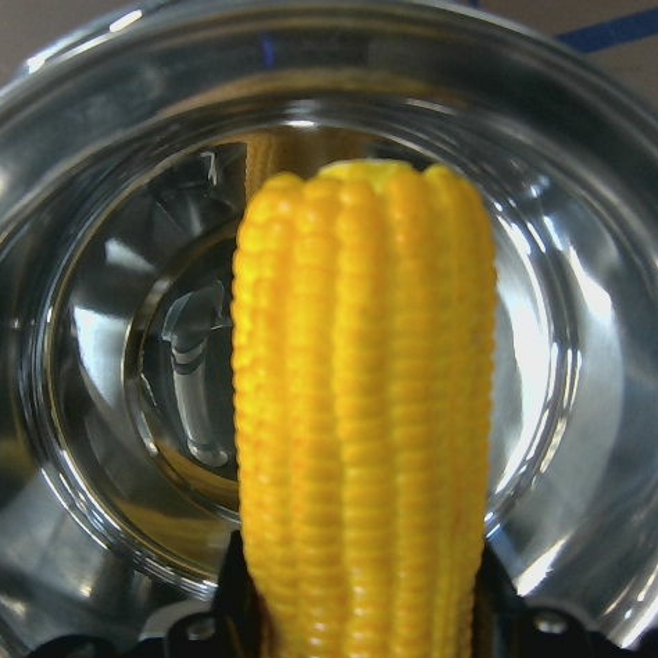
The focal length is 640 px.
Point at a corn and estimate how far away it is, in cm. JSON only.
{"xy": [365, 292], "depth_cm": 10.6}
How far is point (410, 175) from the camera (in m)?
0.110
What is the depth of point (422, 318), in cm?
10.8
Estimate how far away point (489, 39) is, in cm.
13.0
